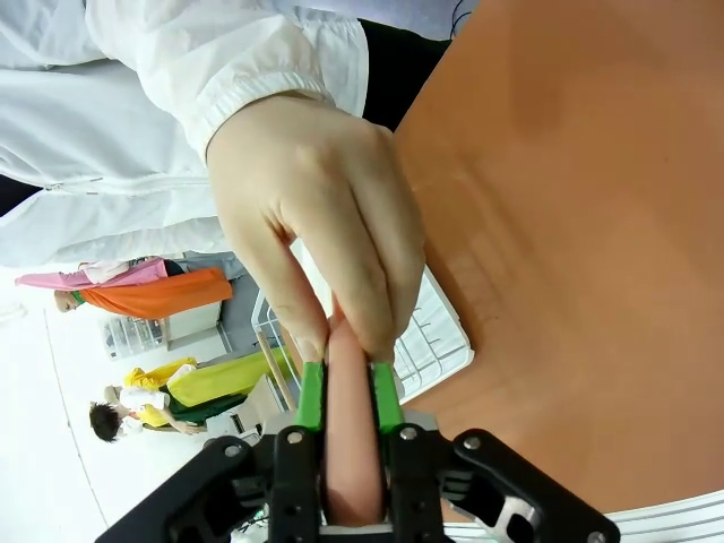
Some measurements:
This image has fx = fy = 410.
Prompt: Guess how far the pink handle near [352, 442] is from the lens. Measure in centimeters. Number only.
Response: 11.0

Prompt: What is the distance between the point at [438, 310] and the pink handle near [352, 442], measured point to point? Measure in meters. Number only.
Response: 0.464

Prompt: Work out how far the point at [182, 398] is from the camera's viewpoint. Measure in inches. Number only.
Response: 95.0

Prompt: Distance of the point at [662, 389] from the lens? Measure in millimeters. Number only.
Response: 319

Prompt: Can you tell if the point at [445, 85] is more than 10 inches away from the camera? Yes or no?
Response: Yes

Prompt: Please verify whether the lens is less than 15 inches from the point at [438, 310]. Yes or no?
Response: No

